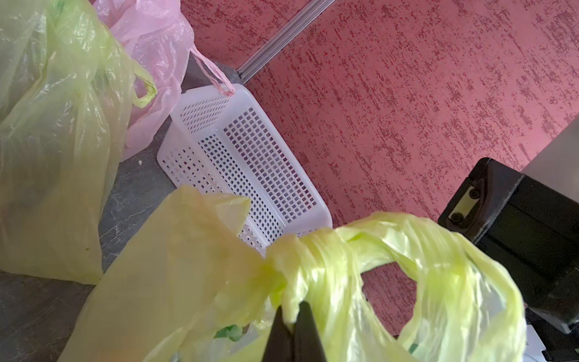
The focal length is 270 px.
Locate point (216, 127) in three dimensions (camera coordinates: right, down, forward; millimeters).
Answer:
(-155, -108, 582)

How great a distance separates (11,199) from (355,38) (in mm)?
790

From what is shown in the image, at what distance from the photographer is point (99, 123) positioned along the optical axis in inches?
9.11

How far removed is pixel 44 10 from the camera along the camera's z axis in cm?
16.8

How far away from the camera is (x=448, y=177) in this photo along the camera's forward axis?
70.9 cm

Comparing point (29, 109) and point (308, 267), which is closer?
point (308, 267)

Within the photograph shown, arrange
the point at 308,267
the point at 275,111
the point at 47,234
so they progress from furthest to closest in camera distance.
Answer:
the point at 275,111, the point at 47,234, the point at 308,267

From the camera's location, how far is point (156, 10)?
30.4 centimetres

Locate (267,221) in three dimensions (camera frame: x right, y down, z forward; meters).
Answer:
(-0.047, 0.079, 0.597)

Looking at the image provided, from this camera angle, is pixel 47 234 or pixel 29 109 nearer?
pixel 29 109

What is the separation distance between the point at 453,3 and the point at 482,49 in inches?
5.18

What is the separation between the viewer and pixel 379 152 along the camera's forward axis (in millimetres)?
772

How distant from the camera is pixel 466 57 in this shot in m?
0.66

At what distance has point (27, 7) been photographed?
0.16m

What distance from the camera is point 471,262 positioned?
0.406 ft

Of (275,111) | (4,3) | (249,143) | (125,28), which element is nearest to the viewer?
(4,3)

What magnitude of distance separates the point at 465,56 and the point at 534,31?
139mm

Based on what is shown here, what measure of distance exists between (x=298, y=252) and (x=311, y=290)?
12mm

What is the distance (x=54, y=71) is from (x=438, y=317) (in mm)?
264

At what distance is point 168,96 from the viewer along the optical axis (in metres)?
0.35

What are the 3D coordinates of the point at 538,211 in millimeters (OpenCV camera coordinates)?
(164, 18, 179)

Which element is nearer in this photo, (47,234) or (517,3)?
(47,234)

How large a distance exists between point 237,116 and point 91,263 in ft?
1.30
